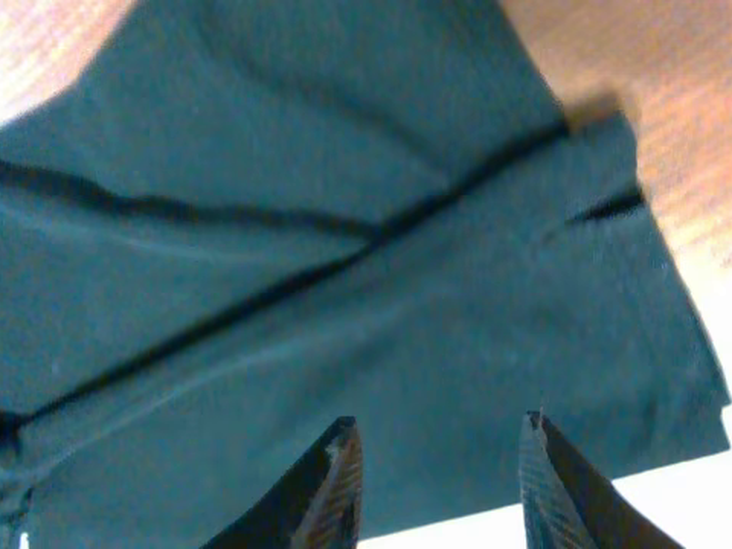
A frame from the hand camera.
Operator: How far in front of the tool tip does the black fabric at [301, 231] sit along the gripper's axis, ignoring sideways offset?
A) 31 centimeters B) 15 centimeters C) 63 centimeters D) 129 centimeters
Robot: B) 15 centimeters
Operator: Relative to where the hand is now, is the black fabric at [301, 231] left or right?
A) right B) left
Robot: B) left
